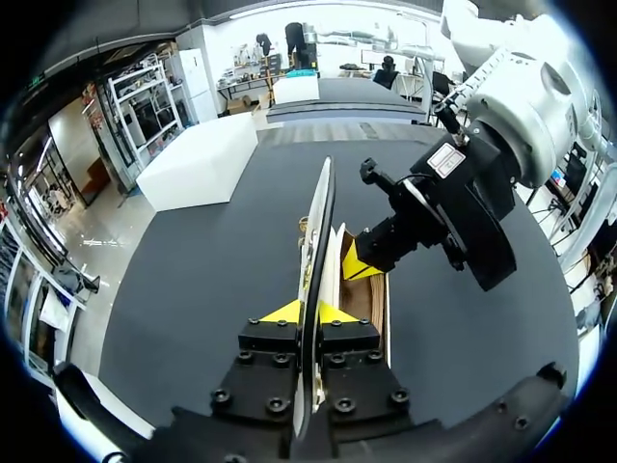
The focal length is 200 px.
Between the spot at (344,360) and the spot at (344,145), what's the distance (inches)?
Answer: ~28.9 in
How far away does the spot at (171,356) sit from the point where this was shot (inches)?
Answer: ~10.4 in
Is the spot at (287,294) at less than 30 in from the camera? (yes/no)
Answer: yes
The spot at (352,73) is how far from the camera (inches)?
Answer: ~143.7 in
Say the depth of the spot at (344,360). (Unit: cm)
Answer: ~6.6 cm
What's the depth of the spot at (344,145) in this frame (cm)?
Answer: ~69.4 cm
